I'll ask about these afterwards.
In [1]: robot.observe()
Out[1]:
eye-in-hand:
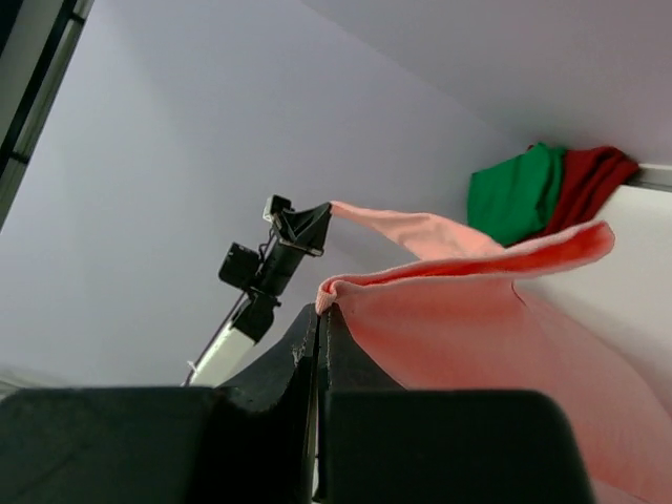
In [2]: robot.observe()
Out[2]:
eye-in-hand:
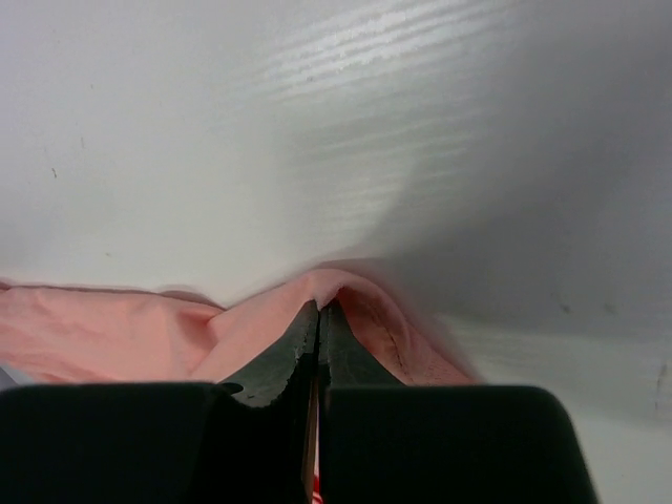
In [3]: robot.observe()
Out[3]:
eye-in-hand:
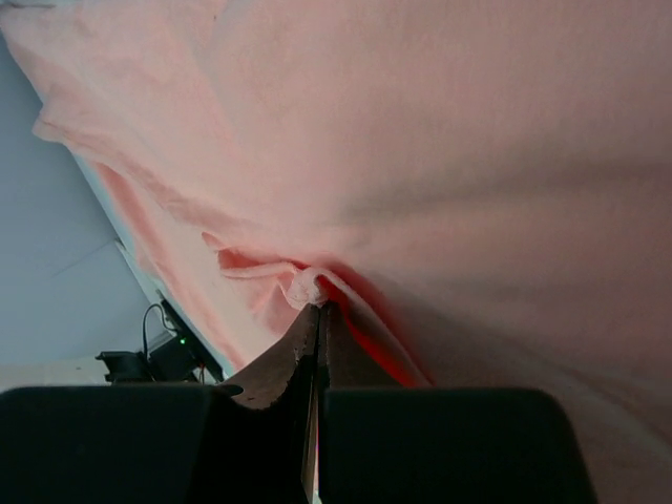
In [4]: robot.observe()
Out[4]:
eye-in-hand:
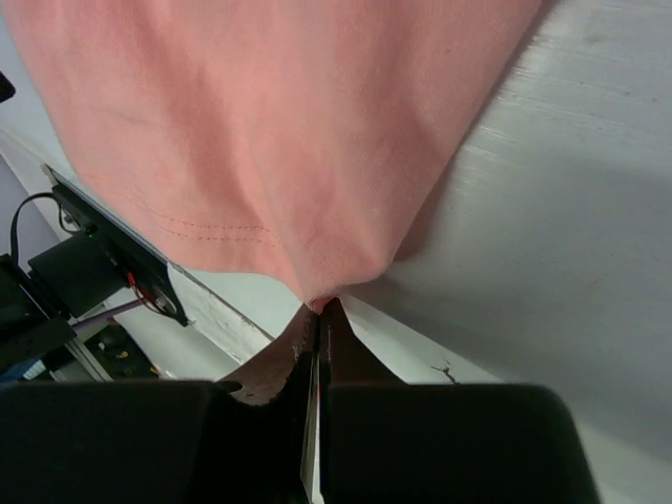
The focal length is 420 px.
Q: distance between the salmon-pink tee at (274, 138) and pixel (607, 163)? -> The distance is about 7.0 cm.
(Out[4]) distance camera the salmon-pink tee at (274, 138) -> Around 10.2 cm.
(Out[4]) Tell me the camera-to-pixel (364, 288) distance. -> Depth: 14.2 cm.
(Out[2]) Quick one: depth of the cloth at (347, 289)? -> It's roughly 14.7 cm from the lens.
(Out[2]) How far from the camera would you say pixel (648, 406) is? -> Around 11.7 cm.
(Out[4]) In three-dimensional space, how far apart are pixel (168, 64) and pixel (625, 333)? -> I'd say 12.5 cm.
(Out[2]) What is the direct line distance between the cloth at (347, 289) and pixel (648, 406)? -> It's about 9.6 cm.
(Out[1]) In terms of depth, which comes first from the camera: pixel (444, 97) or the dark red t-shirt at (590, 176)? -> The dark red t-shirt at (590, 176), by the look of it.
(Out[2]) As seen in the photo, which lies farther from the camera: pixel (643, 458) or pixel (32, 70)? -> Pixel (32, 70), it's more distant.
